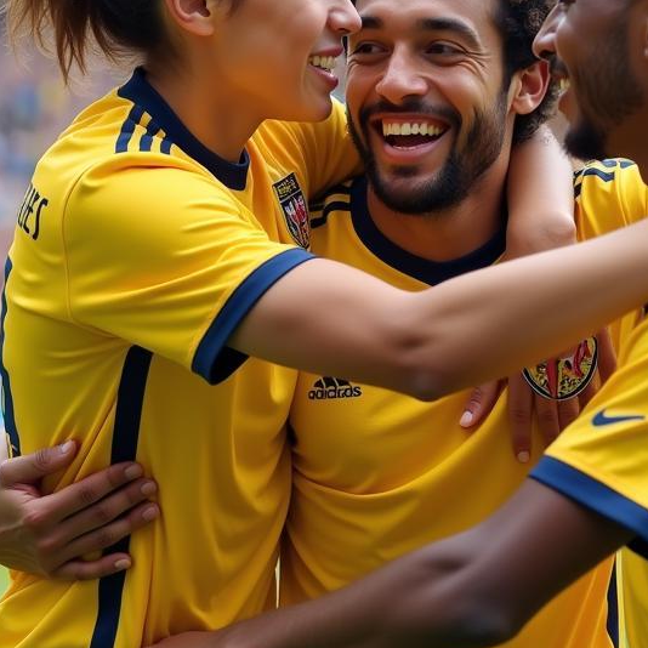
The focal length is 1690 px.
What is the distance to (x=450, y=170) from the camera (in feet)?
11.3

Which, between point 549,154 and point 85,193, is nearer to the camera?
point 85,193

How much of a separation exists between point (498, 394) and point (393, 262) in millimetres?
395

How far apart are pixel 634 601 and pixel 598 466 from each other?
1.39ft

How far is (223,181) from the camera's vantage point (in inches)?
127

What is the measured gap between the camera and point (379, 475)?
3.23 m

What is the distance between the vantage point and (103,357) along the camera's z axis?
304 cm

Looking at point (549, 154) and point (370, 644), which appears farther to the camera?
point (549, 154)

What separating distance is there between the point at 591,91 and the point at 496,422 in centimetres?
85

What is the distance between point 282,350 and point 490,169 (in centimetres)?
103

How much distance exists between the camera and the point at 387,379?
2618mm

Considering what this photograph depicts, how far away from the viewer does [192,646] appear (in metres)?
2.98

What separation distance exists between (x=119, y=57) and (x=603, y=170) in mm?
1068

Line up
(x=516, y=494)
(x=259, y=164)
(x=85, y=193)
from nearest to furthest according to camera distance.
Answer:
(x=516, y=494)
(x=85, y=193)
(x=259, y=164)

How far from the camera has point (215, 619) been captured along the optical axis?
3.13 meters

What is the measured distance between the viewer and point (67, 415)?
123 inches

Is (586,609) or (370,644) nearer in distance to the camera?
(370,644)

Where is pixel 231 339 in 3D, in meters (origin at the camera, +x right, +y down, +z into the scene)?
(-0.15, 0.02, 2.73)

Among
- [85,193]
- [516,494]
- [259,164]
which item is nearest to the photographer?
[516,494]

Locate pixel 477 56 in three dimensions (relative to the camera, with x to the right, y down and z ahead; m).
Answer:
(0.32, -0.56, 3.53)

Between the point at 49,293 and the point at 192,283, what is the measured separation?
1.19 feet

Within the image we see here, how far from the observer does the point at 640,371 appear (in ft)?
7.47

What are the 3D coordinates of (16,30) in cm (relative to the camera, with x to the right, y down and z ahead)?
(-62, -59, 340)
